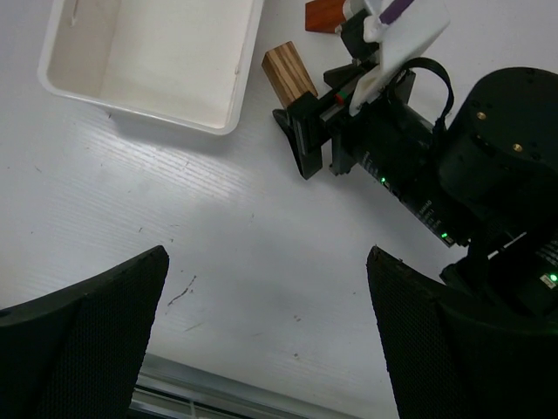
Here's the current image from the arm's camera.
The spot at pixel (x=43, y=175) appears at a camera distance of 32 cm.
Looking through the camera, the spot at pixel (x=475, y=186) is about 18 cm away.
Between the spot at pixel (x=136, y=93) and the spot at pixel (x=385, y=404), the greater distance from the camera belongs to the spot at pixel (x=385, y=404).
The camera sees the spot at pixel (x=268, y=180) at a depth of 36 cm.
